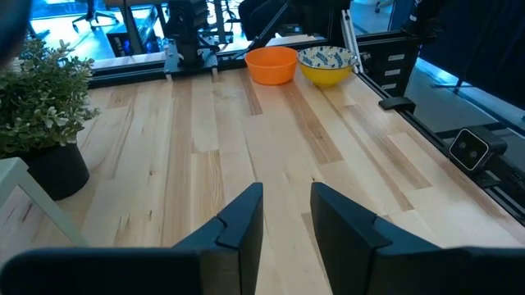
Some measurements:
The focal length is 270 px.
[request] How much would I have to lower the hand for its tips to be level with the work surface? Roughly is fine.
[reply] about 7 inches
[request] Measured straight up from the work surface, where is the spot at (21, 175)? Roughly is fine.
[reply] about 5 inches
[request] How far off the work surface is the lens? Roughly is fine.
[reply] about 11 inches
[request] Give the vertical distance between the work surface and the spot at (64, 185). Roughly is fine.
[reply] about 1 inch
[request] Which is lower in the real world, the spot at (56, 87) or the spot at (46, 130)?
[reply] the spot at (46, 130)
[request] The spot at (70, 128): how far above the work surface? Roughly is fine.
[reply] about 4 inches
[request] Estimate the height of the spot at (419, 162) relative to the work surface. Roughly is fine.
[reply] about 0 inches
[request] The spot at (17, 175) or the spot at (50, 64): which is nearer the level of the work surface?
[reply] the spot at (17, 175)
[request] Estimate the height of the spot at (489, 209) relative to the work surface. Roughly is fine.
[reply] about 0 inches
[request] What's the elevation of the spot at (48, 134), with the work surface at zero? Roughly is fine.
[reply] about 5 inches
